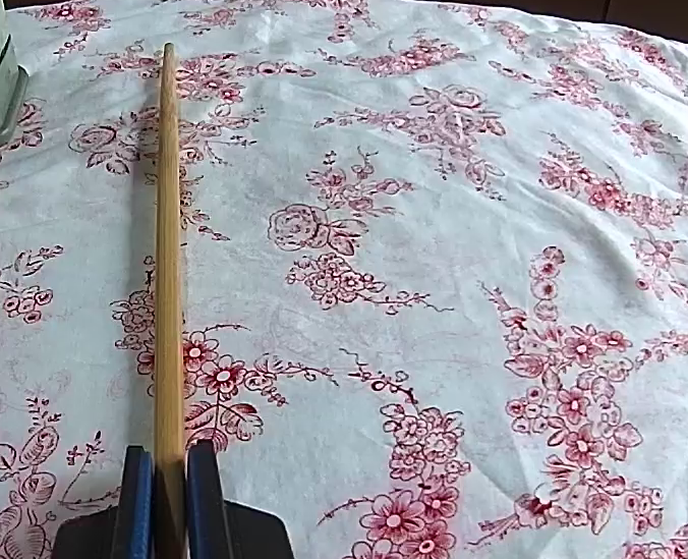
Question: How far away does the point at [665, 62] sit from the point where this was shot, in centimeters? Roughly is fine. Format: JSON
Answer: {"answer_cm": 33}

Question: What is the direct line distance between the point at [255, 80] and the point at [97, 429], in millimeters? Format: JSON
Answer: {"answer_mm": 160}

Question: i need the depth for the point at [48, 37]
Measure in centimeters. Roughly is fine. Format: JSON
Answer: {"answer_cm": 25}

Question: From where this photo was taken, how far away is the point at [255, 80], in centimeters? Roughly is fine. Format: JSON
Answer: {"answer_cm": 24}

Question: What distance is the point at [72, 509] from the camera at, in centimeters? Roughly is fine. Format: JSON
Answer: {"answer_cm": 12}

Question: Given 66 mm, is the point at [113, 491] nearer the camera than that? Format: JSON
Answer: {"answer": false}

